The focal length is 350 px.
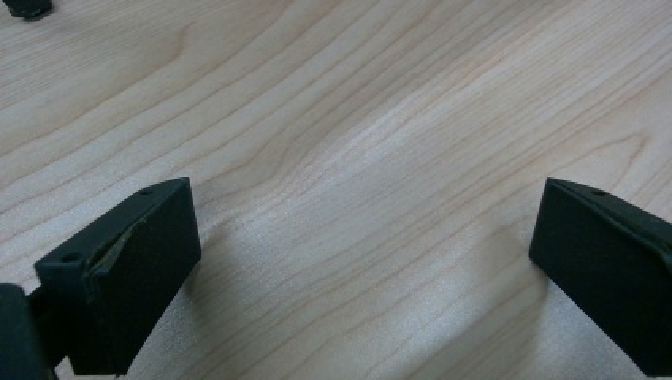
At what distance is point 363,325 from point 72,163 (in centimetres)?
12.0

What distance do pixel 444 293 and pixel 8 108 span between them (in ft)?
0.581

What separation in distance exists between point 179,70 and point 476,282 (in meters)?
0.141

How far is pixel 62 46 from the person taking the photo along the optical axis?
0.145 meters

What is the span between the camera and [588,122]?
14.1 cm

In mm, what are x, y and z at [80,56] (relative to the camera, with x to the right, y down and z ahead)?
(-108, -56, 143)

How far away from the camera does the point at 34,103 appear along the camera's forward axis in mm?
134

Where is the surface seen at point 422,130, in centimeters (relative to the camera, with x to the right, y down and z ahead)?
(3.4, -2.4, 13.8)

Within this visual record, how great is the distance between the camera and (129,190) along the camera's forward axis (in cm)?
12.3

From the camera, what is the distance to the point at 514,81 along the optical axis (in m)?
0.146

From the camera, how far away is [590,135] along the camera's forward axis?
0.451 ft

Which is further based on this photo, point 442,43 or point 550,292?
point 442,43

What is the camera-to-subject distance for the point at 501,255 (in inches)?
4.72

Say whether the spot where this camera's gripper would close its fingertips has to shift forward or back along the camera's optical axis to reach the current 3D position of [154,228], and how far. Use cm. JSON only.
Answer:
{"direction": "back", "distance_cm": 4.1}

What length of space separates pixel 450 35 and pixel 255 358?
0.152m

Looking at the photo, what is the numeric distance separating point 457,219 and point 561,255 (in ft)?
0.139

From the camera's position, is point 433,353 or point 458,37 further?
point 458,37

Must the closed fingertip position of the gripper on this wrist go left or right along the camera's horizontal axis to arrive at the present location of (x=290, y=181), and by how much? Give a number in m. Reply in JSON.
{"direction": "left", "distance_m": 0.027}

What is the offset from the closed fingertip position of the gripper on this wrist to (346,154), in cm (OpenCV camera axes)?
(-0.6, -1.6, 2.1)

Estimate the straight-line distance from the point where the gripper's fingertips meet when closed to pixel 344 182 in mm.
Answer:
19

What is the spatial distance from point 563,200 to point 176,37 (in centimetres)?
15.6

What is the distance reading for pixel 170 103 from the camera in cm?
13.7

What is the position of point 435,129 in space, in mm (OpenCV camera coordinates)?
(40, -25, 138)

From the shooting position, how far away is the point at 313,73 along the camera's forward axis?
0.146m

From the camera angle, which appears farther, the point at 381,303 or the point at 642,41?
the point at 642,41
